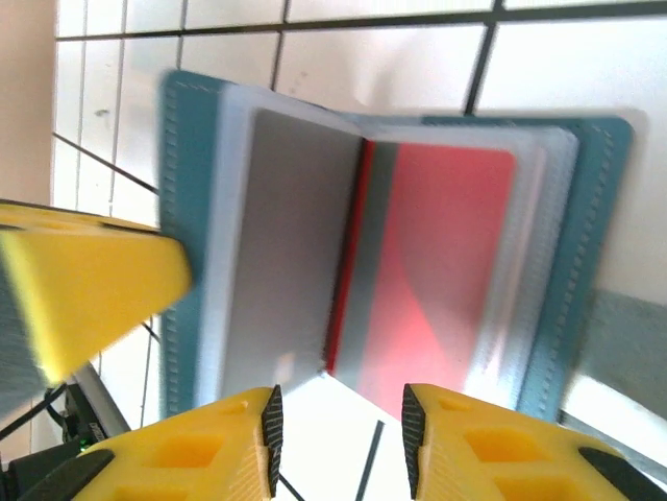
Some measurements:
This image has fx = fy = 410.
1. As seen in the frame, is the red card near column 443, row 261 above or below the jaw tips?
above
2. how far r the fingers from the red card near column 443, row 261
52 mm
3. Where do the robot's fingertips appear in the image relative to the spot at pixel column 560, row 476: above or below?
above
